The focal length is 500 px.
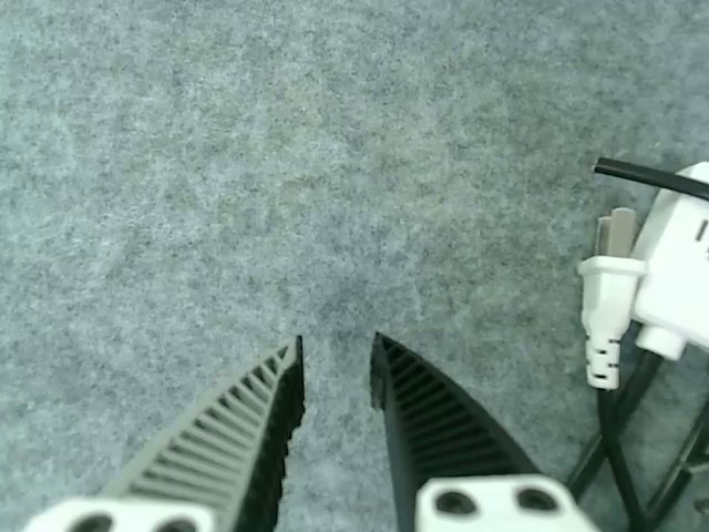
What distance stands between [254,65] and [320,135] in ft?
0.104

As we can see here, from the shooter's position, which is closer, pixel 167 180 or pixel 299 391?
pixel 299 391

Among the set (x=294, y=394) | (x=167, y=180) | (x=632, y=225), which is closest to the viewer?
(x=294, y=394)

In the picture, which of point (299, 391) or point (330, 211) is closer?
point (299, 391)

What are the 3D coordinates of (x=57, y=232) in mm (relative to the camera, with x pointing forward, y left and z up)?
(156, 88, 9)

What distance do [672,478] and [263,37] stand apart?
18.1 cm

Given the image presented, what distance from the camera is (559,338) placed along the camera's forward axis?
5.88 inches

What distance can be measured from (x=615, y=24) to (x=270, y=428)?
0.162m

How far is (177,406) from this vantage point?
14.9 cm

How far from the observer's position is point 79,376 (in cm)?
15.1

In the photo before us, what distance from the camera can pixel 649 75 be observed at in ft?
0.524

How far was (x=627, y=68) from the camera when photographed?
0.526 ft

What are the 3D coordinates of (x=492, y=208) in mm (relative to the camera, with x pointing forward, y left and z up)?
(155, -46, 16)

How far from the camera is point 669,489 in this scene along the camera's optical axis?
0.469 feet

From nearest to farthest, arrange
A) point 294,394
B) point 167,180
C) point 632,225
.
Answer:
point 294,394
point 632,225
point 167,180

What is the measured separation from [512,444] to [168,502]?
58 millimetres

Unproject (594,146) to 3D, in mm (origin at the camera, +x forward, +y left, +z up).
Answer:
(157, -78, 35)

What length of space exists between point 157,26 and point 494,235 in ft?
0.415

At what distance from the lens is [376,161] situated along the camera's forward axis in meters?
0.157

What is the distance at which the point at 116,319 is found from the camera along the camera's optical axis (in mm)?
152

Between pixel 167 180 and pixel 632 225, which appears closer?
pixel 632 225

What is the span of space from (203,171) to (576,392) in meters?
0.131

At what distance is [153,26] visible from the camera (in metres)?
0.164
